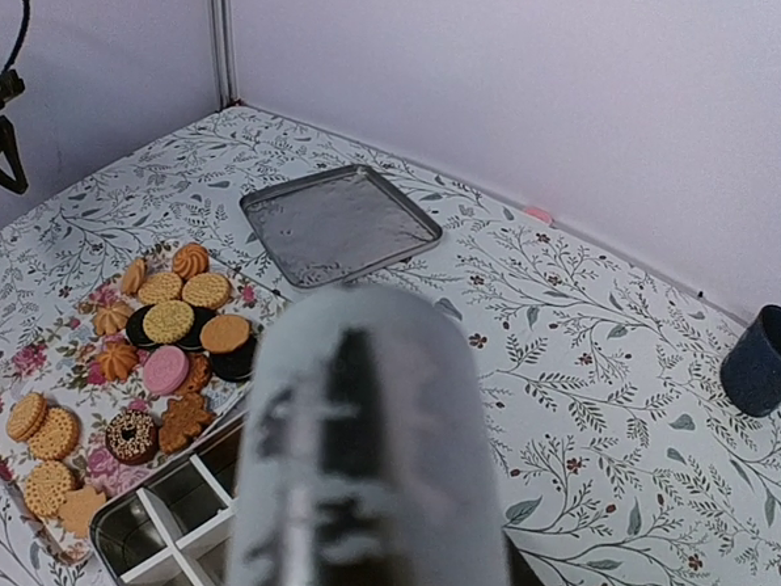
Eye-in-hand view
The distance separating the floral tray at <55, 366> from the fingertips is 39 cm.
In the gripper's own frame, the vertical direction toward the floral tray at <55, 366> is down.
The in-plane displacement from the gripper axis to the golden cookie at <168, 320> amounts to 19 cm left and 9 cm down.
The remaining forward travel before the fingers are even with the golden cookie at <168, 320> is 25 cm.
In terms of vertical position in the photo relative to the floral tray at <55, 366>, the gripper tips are further down.
